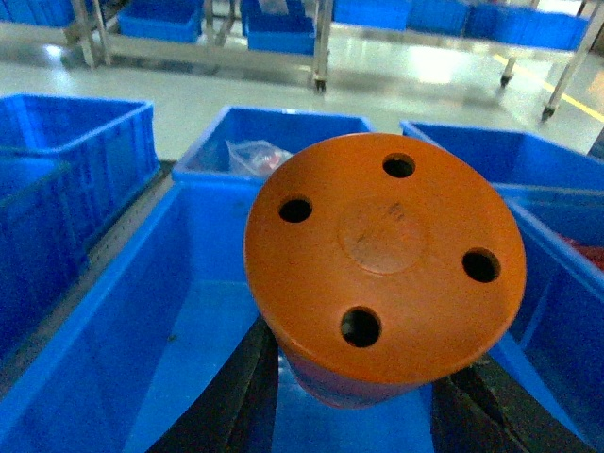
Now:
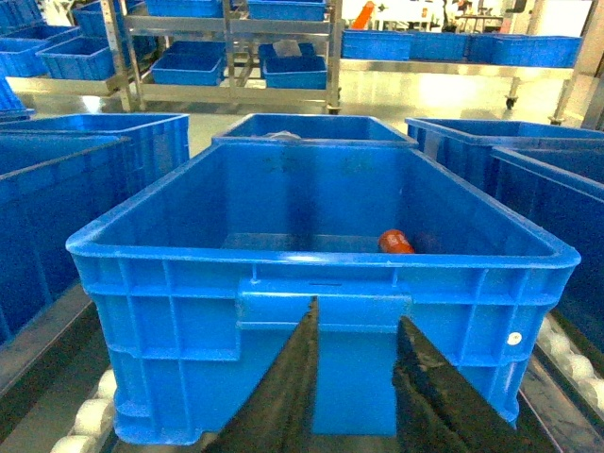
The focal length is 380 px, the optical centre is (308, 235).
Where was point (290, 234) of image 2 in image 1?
hidden
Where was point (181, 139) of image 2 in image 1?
[144, 135]
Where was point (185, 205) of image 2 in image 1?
[126, 312]
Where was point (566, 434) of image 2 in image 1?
out of view
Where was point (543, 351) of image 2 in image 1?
out of view
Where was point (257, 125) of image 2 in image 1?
[232, 123]
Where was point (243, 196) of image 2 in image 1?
[209, 243]
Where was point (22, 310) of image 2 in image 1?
out of view
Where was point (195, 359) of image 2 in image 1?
out of view
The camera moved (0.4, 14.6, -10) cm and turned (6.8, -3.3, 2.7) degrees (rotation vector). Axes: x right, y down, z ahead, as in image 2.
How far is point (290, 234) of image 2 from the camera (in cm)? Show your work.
In image 1: hidden, so can't triangulate
Depth ≈ 65.8 cm
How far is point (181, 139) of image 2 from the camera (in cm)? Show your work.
In image 1: (144, 135)
Lens distortion: small
Without the rotation = (144, 135) rotated by (-6.8, 3.3, -2.7) degrees = (169, 191)
Disparity in y = 191 - 139 = 52 px
Pixels from centre = 191 - 235 = -44 px
Depth = (focal length · move down - pixels from centre · move ahead) / disparity = (380 · 14.6 - (-44) · (-10)) / 52 = (5548 - 440) / 52 = 5108 / 52 = 98.2 cm
